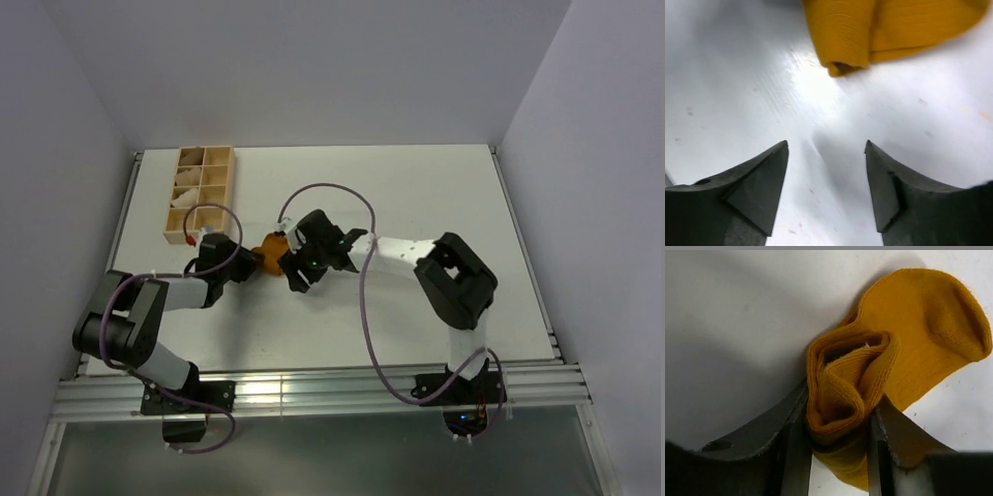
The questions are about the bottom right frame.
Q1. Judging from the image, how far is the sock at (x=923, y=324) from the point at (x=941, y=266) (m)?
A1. roughly 0.052 meters

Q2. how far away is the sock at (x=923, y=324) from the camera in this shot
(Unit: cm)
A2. Its depth is about 16.9 centimeters.

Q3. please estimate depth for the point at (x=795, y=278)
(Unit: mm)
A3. About 129 millimeters.

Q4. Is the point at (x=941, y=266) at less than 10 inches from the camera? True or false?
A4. True.

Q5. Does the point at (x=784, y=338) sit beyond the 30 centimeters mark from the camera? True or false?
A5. False.

